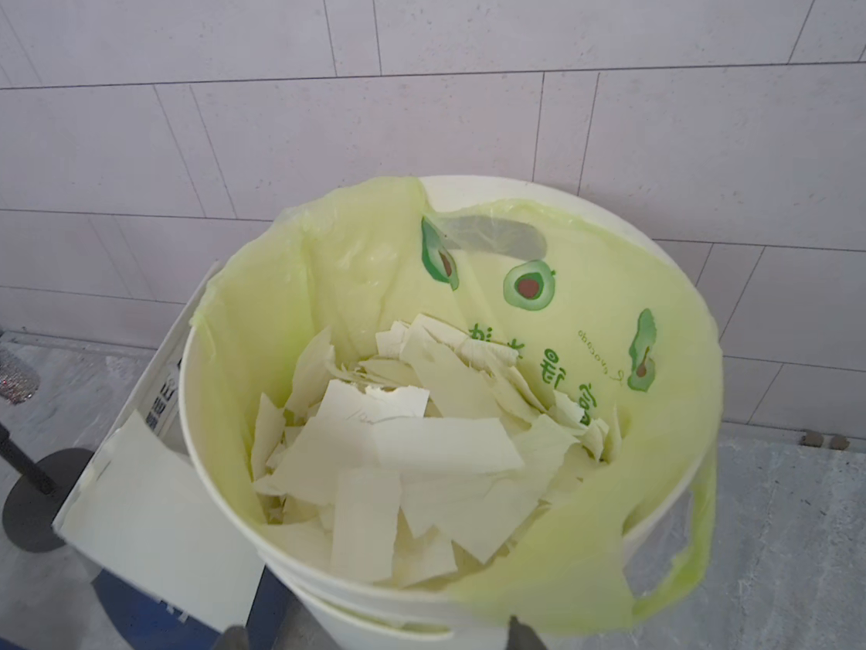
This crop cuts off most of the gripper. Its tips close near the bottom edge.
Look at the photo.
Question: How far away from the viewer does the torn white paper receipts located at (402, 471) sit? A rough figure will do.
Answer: Approx. 31 centimetres

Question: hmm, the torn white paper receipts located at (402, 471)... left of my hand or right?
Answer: Right

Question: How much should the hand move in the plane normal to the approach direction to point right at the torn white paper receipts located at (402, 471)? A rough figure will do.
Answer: 1 centimetre right and 11 centimetres down

